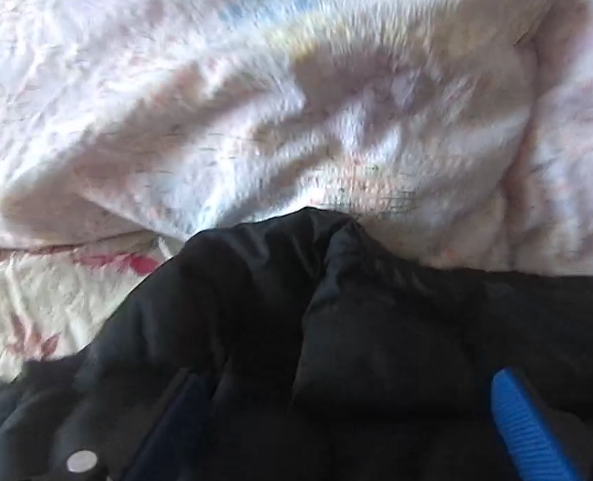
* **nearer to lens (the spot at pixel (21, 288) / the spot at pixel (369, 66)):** The spot at pixel (369, 66)
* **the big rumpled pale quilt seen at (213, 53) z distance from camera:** 169mm
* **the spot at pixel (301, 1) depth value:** 164mm
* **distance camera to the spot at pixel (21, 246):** 220mm
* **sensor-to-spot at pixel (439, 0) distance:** 156mm
